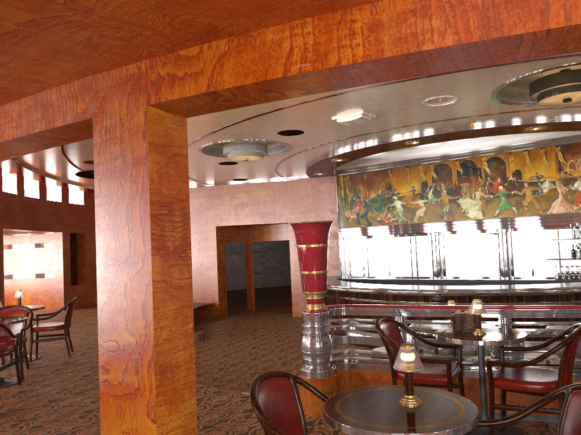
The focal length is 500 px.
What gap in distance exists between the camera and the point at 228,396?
484 centimetres

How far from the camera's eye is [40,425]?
167 inches

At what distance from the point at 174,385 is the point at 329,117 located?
17.8 feet

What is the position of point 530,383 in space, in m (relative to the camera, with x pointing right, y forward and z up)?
(1.59, 3.33, -1.06)

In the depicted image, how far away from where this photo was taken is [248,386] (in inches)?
262

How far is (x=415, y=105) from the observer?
660 cm

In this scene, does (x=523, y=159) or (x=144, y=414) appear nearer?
(x=144, y=414)

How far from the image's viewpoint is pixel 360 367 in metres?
4.41

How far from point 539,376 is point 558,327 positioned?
4.62 feet

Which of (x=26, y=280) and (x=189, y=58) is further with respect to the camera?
(x=26, y=280)

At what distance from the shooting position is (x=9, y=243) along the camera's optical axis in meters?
13.6

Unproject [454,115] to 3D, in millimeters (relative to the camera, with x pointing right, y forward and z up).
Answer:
(2359, 7226, 1571)

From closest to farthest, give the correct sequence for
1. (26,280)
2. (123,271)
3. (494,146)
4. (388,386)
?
(123,271) → (388,386) → (494,146) → (26,280)

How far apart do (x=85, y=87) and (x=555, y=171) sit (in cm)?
953

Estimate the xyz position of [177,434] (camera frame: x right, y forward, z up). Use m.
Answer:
(-0.50, 2.21, -0.92)

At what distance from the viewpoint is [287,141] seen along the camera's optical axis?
857 cm

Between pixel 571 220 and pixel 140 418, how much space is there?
9.50 metres

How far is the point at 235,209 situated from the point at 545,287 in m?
8.05

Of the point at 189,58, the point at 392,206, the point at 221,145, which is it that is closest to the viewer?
the point at 189,58

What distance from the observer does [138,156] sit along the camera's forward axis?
2.18 meters

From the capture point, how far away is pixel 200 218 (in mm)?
13742

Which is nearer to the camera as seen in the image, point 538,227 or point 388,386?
point 388,386

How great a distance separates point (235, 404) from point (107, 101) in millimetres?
3205
